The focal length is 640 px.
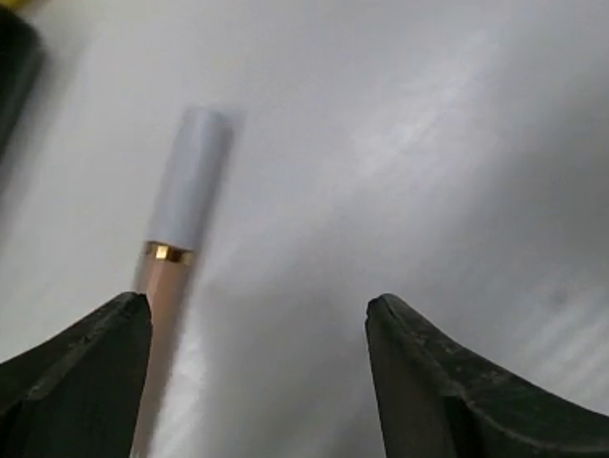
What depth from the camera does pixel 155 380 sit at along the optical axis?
7.32 inches

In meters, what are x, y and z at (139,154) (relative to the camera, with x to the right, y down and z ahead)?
(-0.051, -0.023, 0.197)

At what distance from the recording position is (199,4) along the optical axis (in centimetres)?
20.0

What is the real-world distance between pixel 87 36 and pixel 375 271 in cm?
11.8

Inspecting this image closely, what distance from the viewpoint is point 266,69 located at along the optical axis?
196 millimetres

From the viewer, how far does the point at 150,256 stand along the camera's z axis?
0.181 metres

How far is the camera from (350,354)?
18.4 centimetres

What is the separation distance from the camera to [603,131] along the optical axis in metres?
0.184

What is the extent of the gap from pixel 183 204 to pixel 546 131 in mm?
107

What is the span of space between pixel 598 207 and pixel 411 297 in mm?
58

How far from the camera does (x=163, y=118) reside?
7.77 inches

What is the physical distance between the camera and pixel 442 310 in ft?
0.599

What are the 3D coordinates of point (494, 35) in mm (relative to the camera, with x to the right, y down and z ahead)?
(56, -57, 190)

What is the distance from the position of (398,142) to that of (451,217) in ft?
0.088

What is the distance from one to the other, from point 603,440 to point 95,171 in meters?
0.168

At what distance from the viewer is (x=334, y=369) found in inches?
7.23

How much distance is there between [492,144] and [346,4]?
61 millimetres

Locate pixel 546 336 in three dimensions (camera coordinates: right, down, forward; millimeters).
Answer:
(67, 30, 179)
